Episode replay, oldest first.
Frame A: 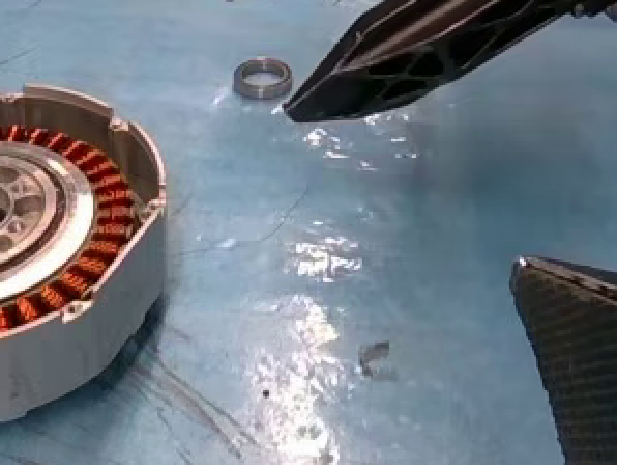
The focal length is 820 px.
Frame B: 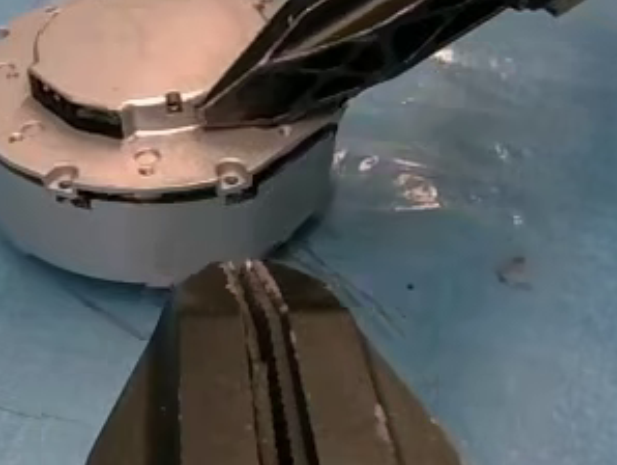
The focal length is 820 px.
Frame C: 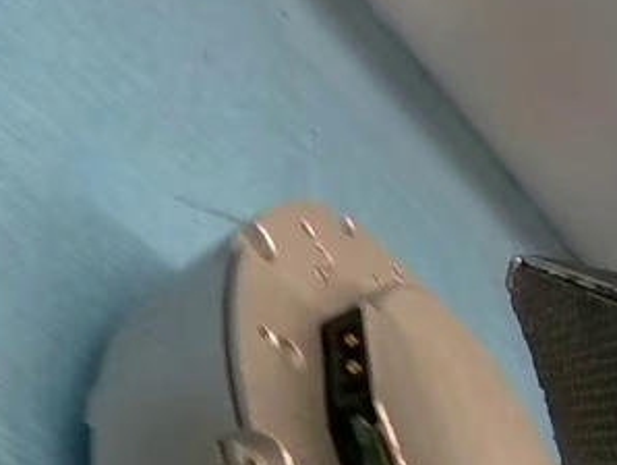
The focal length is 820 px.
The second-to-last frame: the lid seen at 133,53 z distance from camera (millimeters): 186
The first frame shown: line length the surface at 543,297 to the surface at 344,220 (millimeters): 123
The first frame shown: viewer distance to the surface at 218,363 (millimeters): 185
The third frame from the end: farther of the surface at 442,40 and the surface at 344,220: surface at 344,220
